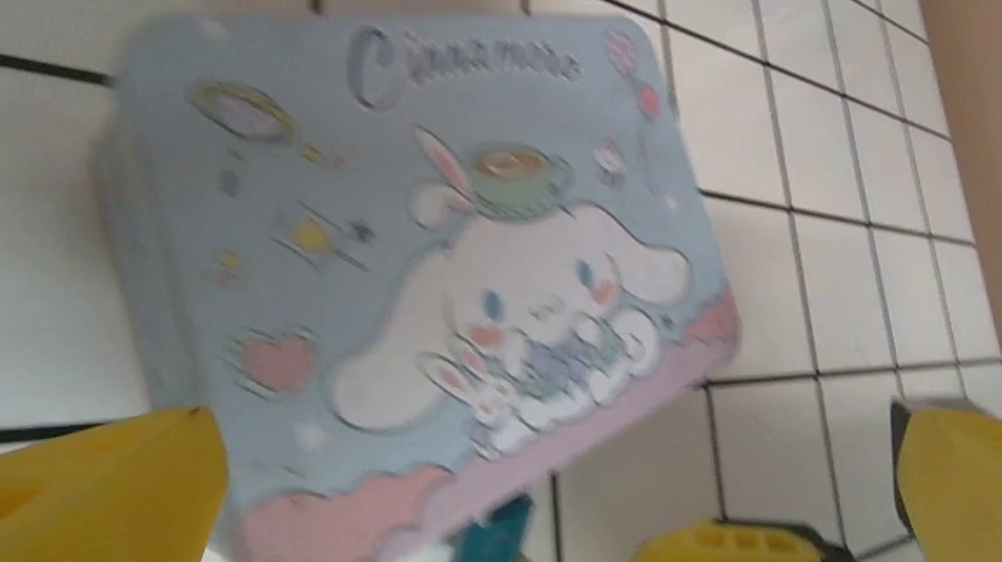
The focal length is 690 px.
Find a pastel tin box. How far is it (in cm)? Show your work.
Location: (414, 243)
Edge pixels: (335, 17), (494, 506)
Apparent size = sqrt((494 - 335)**2 + (506 - 17)**2) = 514 px
Actual size ~ 12.7 cm
Distance = focal length * actual size / apparent size = 690 * 12.7 / 514 = 17.0 cm
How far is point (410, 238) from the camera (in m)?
0.170
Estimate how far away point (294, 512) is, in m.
0.138
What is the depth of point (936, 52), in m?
0.686
